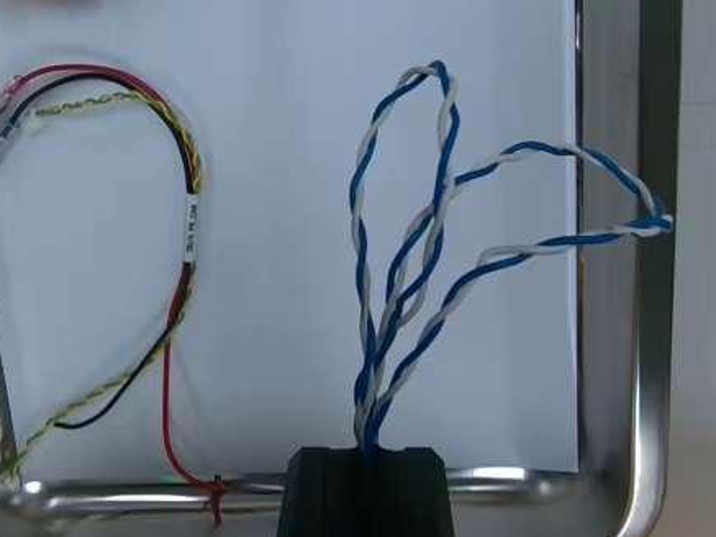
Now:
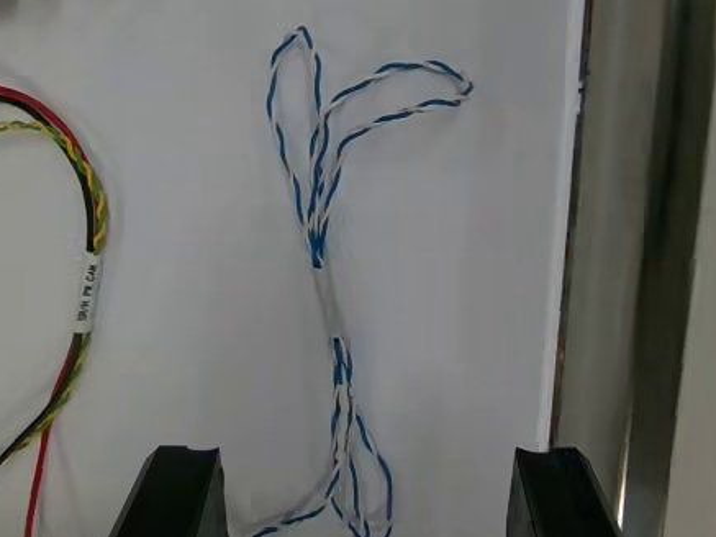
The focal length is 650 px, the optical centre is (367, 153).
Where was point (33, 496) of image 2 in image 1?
[161, 400]
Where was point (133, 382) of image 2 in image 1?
[235, 296]
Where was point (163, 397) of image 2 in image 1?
[261, 305]
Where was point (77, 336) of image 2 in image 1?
[186, 265]
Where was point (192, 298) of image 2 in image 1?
[277, 221]
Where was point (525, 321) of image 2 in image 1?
[548, 207]
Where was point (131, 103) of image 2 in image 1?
[210, 67]
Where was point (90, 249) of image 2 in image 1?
[191, 191]
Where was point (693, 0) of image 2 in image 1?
out of view
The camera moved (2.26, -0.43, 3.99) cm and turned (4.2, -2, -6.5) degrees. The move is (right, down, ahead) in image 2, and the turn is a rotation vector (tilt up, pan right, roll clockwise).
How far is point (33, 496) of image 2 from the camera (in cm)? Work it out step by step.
In image 1: (161, 400)
Lens distortion: small
With the camera's turn undone = (161, 400) rotated by (-4.2, 2, 6.5) degrees = (150, 428)
Parallax in x = 150 - 33 = 117 px
Pixels from centre = 150 - 367 = -217 px
Depth = (focal length * move right - pixels from centre * move ahead) / parallax = (650 * 2.26 - (-217) * 3.99) / 117 = (1469 - (-865.83)) / 117 = 2334.83 / 117 = 20.0 cm
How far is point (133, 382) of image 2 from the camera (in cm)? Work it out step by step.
In image 1: (235, 296)
Lens distortion: small
With the camera's turn undone = (235, 296) rotated by (-4.2, 2, 6.5) degrees = (238, 331)
Parallax in x = 238 - 133 = 105 px
Pixels from centre = 238 - 367 = -129 px
Depth = (focal length * move right - pixels from centre * move ahead) / parallax = (650 * 2.26 - (-129) * 3.99) / 105 = (1469 - (-514.71)) / 105 = 1983.71 / 105 = 18.9 cm
